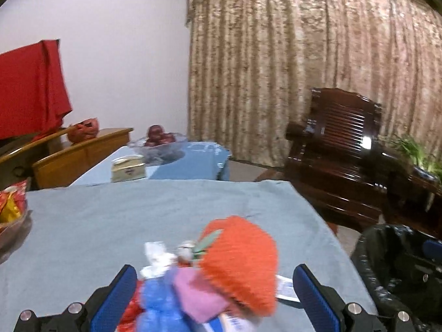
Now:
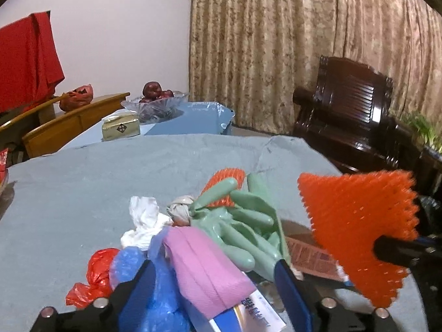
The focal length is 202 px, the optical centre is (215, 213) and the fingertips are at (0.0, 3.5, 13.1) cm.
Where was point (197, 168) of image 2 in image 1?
[197, 213]
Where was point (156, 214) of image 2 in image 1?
[165, 253]
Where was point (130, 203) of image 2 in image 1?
[145, 246]
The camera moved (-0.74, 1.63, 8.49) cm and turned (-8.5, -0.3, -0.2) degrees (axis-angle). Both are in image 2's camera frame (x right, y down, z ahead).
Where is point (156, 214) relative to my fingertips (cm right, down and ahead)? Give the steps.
In image 1: (165, 253)
Lens distortion: too large to triangulate
Depth ≈ 19.0 cm
Right of the camera ≈ -5.7 cm
Down from the camera ≈ 0.1 cm
Offset = (right, down, depth) - fingertips = (-5.7, 0.1, 19.0) - (0.0, 3.5, 13.1) = (-5.7, -3.4, 5.9) cm
Is that point where the fingertips would close? no
